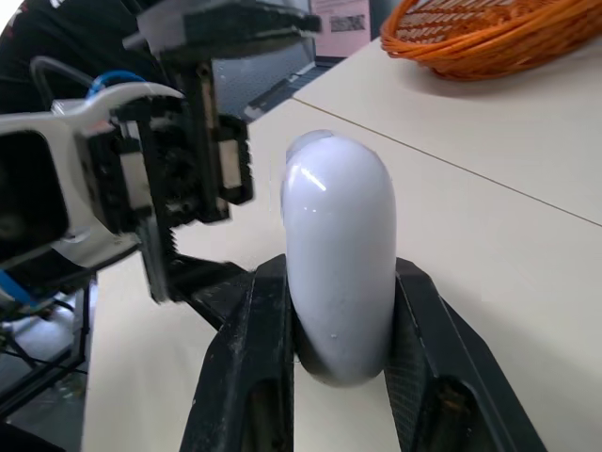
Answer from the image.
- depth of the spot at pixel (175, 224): 14 centimeters.
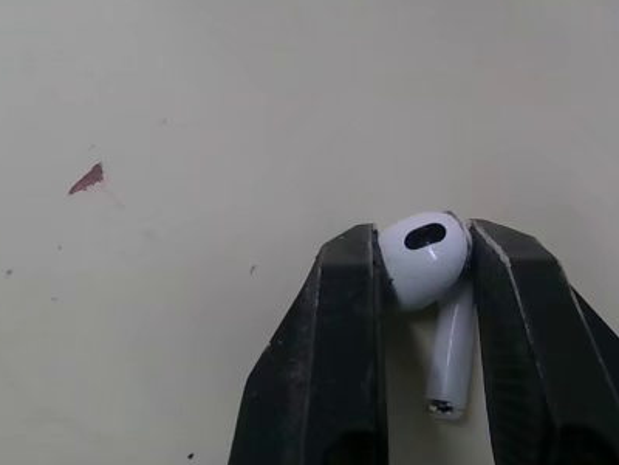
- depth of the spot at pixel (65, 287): 11 centimeters.
